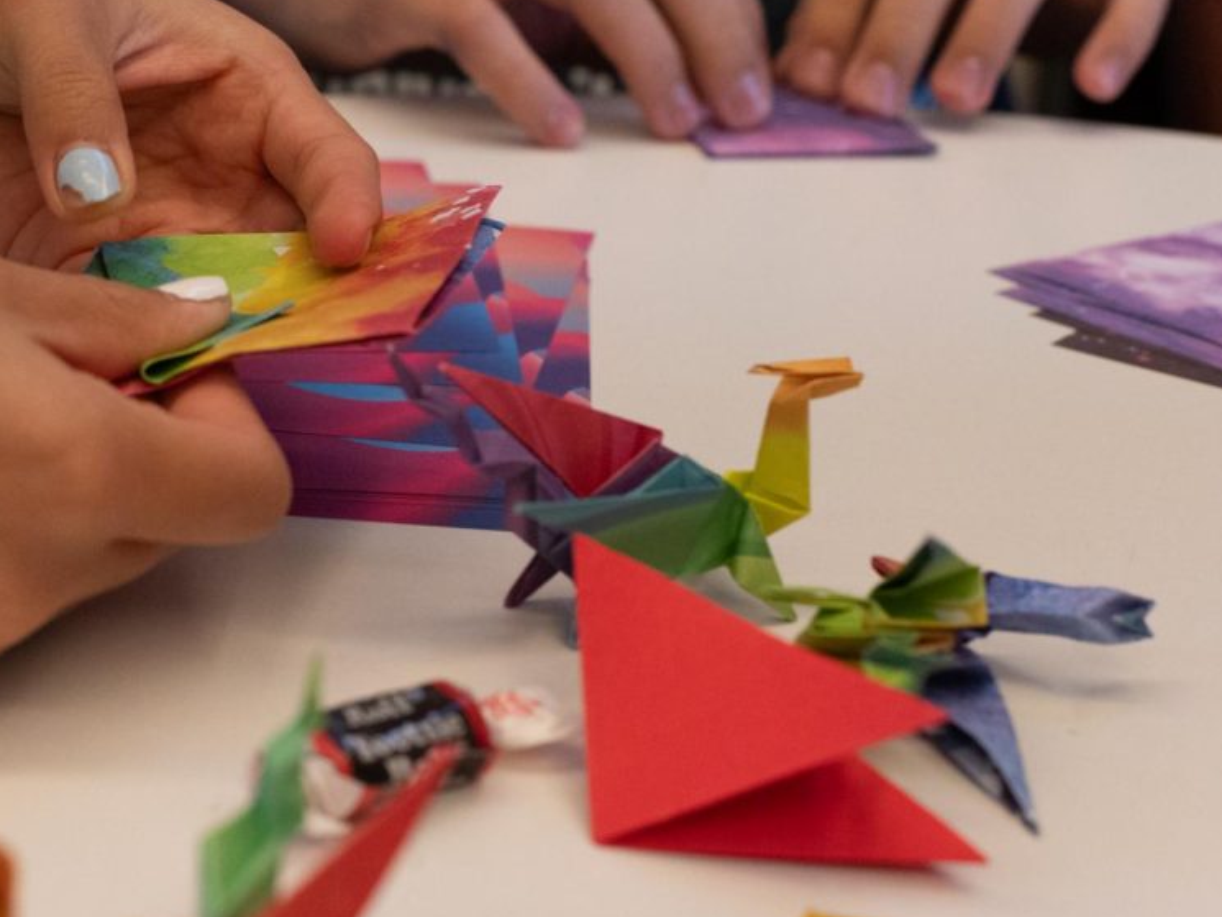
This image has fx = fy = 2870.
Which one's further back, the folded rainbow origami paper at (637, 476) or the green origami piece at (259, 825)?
The folded rainbow origami paper
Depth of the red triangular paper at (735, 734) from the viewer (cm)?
54.0cm
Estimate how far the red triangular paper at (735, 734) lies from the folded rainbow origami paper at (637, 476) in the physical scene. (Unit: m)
0.094m
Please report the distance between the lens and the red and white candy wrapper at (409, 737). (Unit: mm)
547mm
